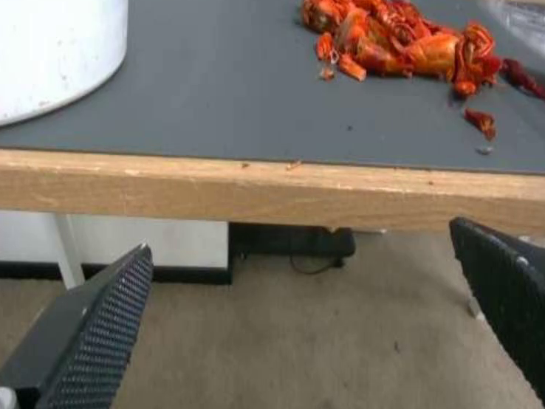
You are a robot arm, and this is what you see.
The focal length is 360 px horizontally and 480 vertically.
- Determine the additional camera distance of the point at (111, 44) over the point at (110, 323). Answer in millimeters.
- approx. 145 mm
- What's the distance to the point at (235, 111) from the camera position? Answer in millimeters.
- approx. 234 mm
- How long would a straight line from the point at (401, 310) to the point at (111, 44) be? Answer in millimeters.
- approx. 1078 mm
